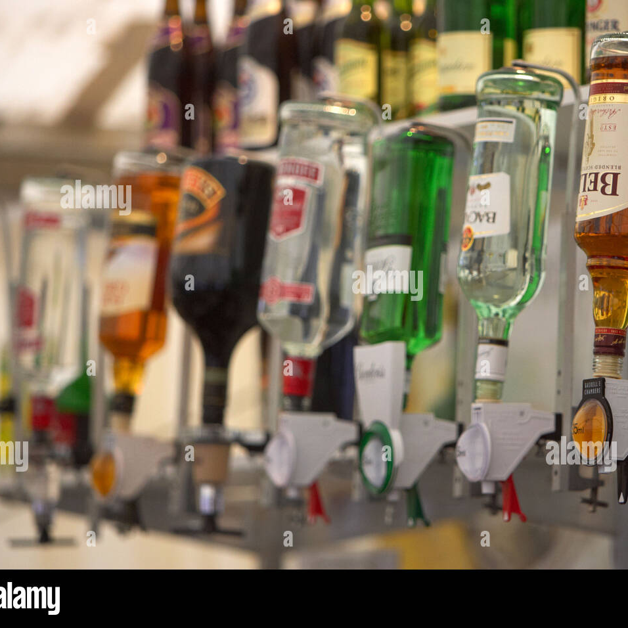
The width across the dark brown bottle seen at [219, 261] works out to 0.09 m.
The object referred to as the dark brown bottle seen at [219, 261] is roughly 0.28 m long.
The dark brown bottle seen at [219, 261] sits 1.70 m from the camera.
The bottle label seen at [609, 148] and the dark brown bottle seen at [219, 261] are 0.54 m apart.
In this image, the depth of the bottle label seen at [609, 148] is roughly 1.28 m.
